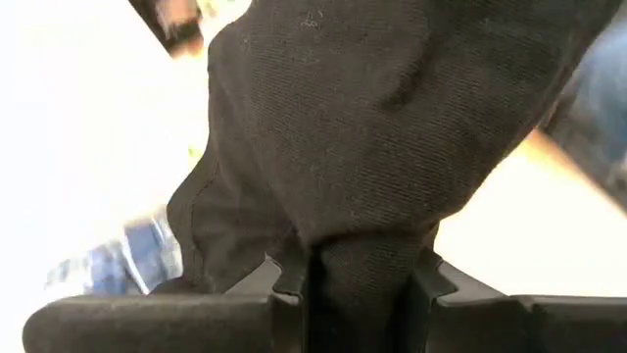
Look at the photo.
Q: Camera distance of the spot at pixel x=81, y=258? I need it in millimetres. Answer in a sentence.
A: The distance from the camera to the spot at pixel x=81, y=258 is 252 mm.
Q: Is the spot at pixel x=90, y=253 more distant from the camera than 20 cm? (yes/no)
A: Yes
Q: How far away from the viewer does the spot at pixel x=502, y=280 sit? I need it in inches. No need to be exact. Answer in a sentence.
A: The spot at pixel x=502, y=280 sits 10 in from the camera.
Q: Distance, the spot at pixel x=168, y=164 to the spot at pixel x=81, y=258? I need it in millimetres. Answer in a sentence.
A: The straight-line distance between the spot at pixel x=168, y=164 and the spot at pixel x=81, y=258 is 130 mm.
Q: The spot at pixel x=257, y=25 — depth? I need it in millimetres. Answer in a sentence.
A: Looking through the camera, the spot at pixel x=257, y=25 is about 84 mm away.
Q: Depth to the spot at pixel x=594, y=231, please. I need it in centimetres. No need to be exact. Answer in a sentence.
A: Looking through the camera, the spot at pixel x=594, y=231 is about 24 cm away.
